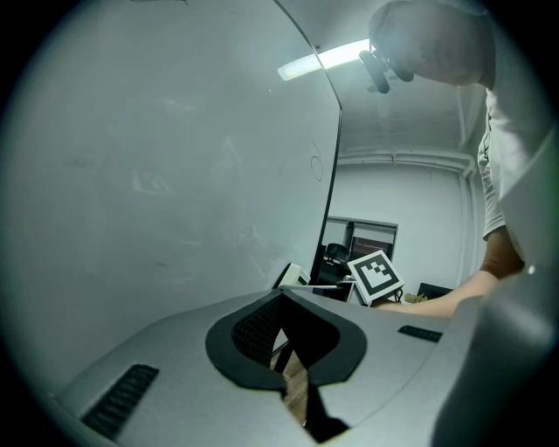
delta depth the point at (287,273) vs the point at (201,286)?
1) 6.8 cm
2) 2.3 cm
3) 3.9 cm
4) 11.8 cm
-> 4)
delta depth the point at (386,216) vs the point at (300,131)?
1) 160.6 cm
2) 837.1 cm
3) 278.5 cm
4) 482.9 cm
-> 1)
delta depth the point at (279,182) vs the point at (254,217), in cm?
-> 2.7 cm
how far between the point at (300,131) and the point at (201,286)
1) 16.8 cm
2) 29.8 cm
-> 2)
